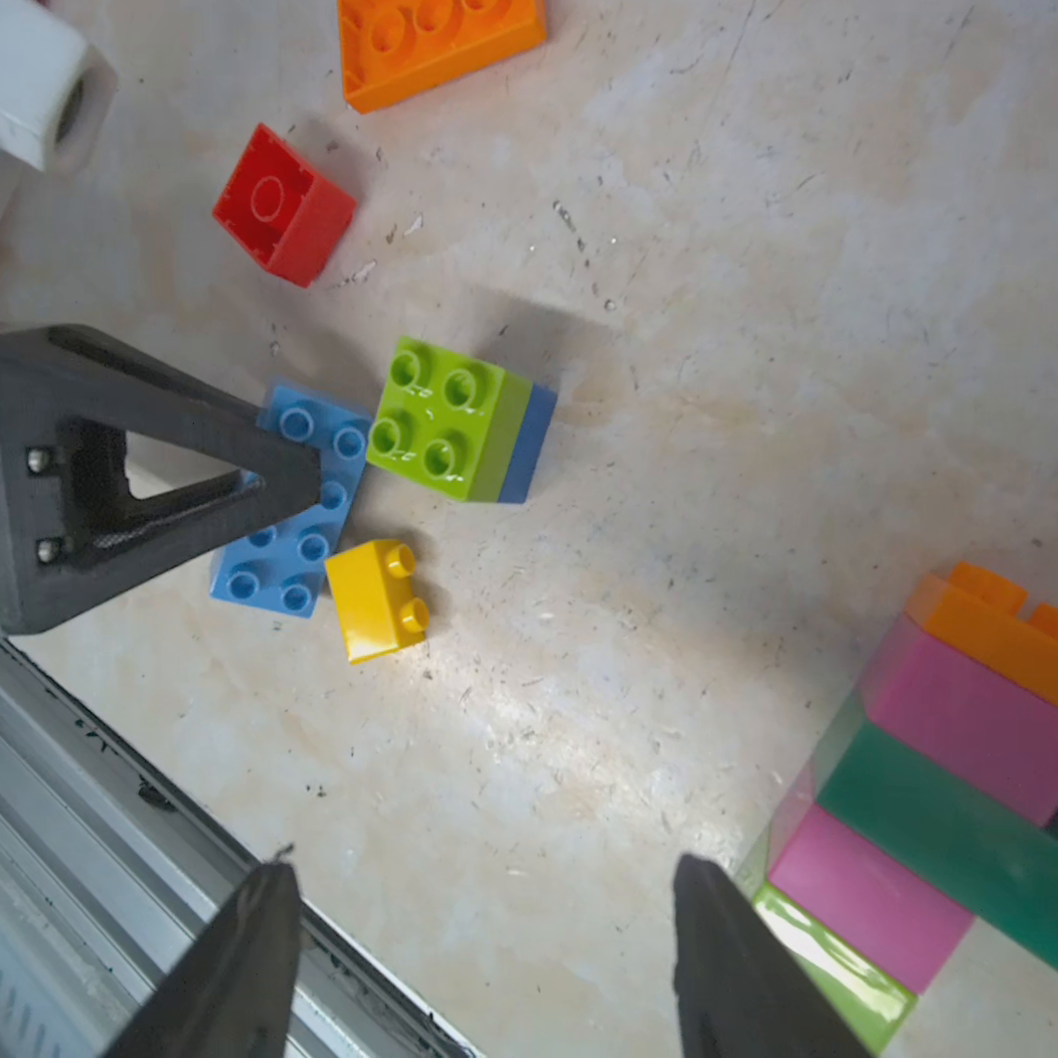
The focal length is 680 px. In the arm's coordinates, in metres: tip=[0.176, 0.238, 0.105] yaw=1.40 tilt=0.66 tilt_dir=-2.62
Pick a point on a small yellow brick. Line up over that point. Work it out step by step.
Small yellow brick: at (377, 598)
Spot straight below the gripper: (648, 705)
Error right in the picture ≈ -0.075 m
Error up in the picture ≈ 0.024 m
Picture right, in the arm's axes = (cos(yaw), sin(yaw)) = (cos(1.40), sin(1.40)) = (0.170, 0.985)
Picture up, in the arm's axes = (-sin(yaw), cos(yaw)) = (-0.985, 0.170)
Move = error right * picture right + error up * picture up = -0.075 * (0.170, 0.985) + 0.024 * (-0.985, 0.170) = (-0.036, -0.070) m
New position = tip + move = (0.176, 0.238) + (-0.036, -0.070) = (0.140, 0.168) m
Distance to move = sqrt((-0.036)^2 + (-0.070)^2) = 0.079 m
Lined up before moving (within 0.02 m)? 0.079 >= 0.02, so no
